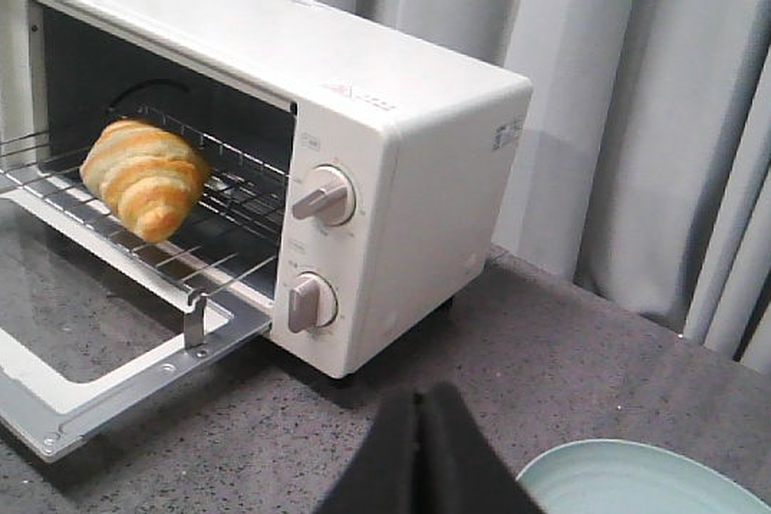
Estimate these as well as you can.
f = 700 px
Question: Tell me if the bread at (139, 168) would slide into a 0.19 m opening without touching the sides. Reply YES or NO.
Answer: YES

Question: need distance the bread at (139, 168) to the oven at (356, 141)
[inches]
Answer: Roughly 7.0 in in a straight line.

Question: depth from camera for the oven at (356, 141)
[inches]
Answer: I'd say 15.6 in.

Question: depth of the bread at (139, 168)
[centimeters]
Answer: It's about 48.2 cm away.

